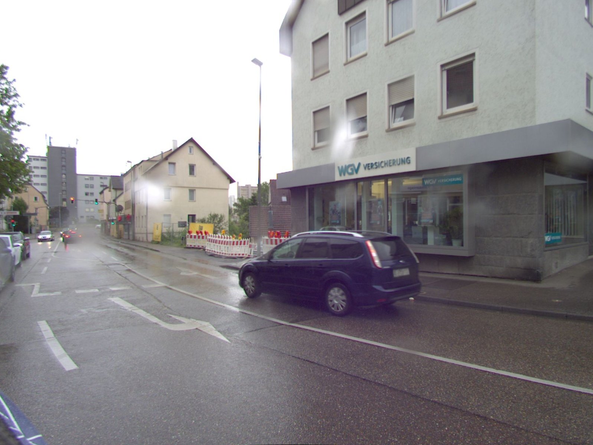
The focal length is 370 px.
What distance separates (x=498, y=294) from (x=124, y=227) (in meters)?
57.2

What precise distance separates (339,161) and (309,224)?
2715 mm

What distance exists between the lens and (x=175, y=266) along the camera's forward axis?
41.9m

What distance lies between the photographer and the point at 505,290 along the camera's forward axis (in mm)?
8389

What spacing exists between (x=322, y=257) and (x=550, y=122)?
5.75 m

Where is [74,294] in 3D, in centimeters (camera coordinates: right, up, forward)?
(-547, -172, 911)

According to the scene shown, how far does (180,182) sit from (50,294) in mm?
34590

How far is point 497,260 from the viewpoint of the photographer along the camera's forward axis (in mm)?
9427

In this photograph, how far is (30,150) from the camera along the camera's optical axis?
80.6ft

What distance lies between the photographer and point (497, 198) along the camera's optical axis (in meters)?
9.41

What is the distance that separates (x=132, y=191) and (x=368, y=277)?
50652 millimetres

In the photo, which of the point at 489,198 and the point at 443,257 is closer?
the point at 443,257

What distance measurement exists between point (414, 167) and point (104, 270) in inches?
499

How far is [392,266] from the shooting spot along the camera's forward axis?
19.4ft

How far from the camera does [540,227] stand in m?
8.74

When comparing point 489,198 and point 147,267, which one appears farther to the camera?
point 147,267

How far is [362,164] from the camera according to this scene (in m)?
12.1

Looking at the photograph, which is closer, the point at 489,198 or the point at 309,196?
the point at 489,198

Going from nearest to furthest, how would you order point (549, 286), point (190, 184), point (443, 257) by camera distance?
point (443, 257)
point (549, 286)
point (190, 184)

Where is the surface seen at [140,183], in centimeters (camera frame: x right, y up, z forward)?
(-1871, 450, 4424)

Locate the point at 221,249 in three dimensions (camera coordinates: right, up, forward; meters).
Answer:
(-4.54, -1.60, 22.32)

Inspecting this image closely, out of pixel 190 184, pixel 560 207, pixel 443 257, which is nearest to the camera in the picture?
pixel 443 257

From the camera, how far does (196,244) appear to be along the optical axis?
27.7m
